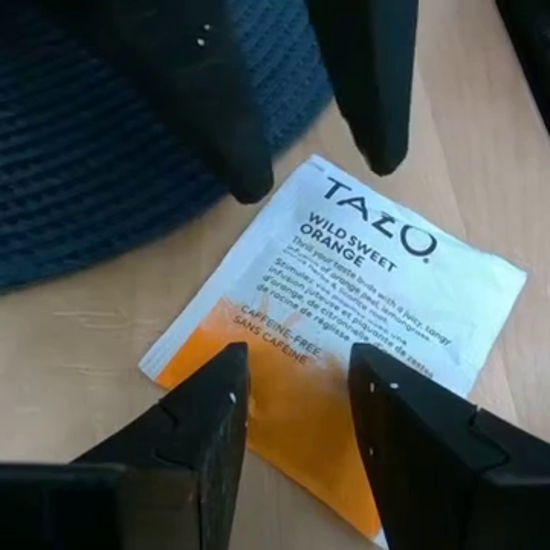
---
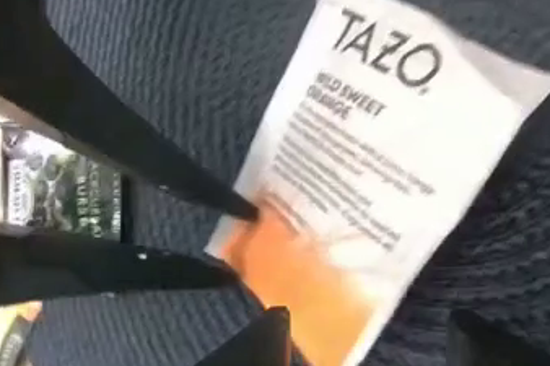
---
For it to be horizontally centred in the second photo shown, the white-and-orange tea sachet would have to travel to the left.
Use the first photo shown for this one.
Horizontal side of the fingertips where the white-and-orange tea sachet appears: right
